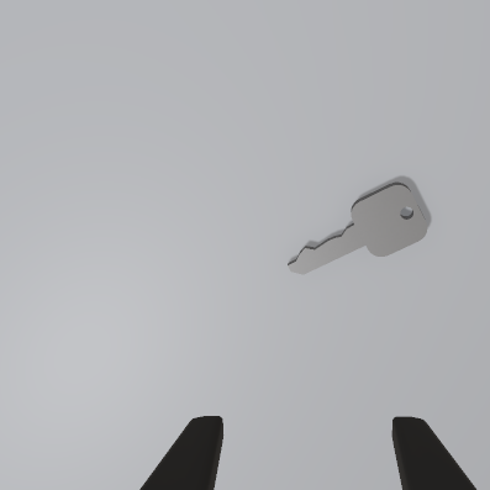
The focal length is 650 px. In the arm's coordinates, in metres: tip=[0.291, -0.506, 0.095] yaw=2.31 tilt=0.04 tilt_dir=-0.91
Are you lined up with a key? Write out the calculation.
Key: at (369, 228)
Spot straight below the gripper: (318, 212)
Error right in the picture: about 0.016 m
Error up in the picture: about -0.004 m
Picture right, in the arm's axes = (cos(yaw), sin(yaw)) = (cos(2.31), sin(2.31)) = (-0.674, 0.739)
Picture up, in the arm's axes = (-sin(yaw), cos(yaw)) = (-0.739, -0.674)
Move = error right * picture right + error up * picture up = 0.016 * (-0.674, 0.739) + (-0.004) * (-0.739, -0.674) = (-0.008, 0.015) m
Target = tip + move = (0.291, -0.506) + (-0.008, 0.015) = (0.283, -0.491) m
Length of the move = sqrt((-0.008)^2 + 0.015^2) = 0.017 m
Lined up (within 0.02 m)? 0.017 < 0.02, so yes
